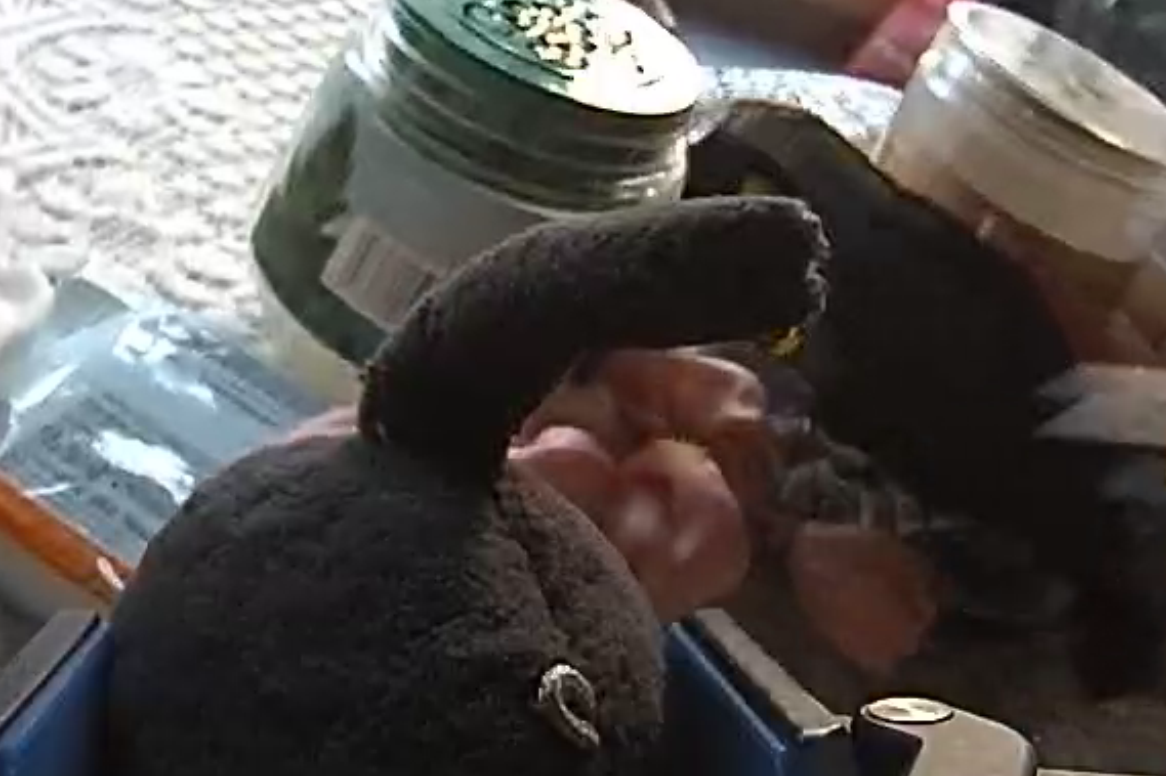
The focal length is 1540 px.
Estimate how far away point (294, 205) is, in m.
0.303
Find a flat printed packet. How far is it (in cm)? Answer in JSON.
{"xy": [103, 426], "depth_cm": 26.3}
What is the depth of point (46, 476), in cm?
24.8
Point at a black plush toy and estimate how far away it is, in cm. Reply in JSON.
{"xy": [400, 744], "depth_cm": 11.2}
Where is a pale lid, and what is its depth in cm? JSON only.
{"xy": [1056, 150], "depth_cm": 33.0}
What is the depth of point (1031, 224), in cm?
33.6
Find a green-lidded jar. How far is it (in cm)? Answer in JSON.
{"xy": [482, 150], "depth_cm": 28.4}
